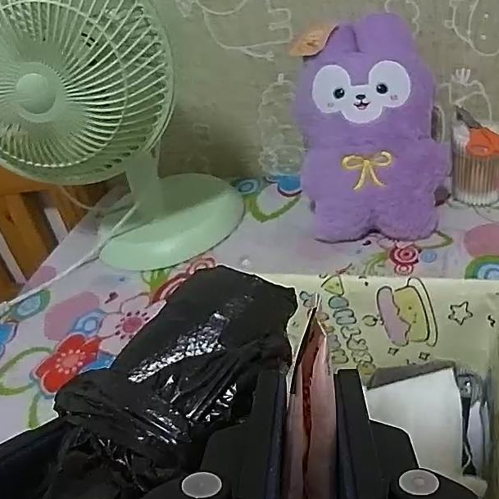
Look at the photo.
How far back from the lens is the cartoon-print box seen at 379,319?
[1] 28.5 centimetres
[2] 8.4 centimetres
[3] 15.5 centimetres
1
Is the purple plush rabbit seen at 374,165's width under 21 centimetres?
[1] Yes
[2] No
1
